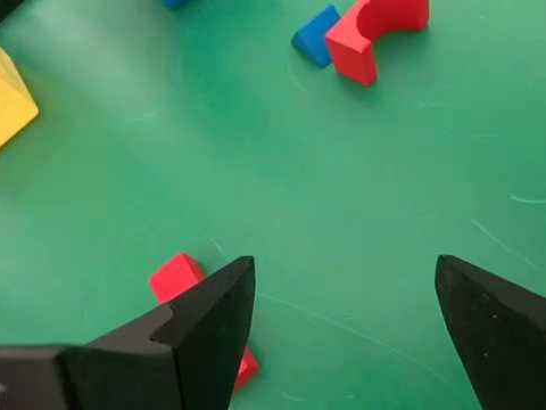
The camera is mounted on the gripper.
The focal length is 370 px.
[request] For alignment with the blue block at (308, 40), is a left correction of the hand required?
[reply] yes
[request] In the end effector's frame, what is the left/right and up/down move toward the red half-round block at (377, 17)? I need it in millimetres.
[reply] right: 32 mm; up: 87 mm
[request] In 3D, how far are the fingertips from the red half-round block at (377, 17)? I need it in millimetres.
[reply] 186 mm
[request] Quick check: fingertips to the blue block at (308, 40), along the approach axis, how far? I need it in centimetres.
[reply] 17.1 cm
